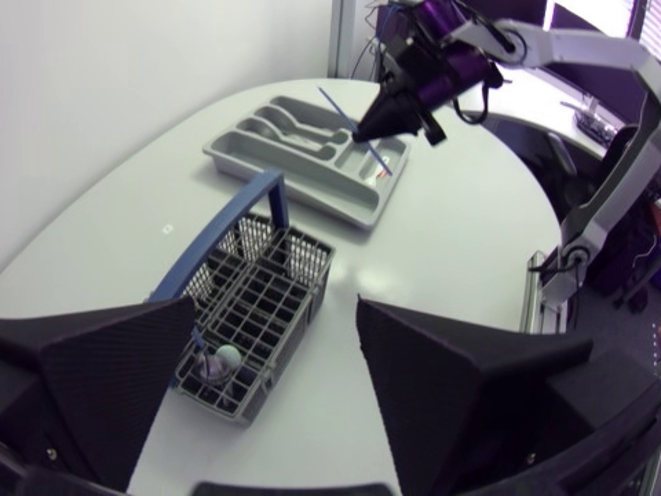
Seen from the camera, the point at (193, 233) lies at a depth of 49.6 cm.
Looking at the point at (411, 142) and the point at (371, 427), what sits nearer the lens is the point at (371, 427).
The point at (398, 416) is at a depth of 7.3 cm.
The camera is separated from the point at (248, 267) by 32.7 cm.
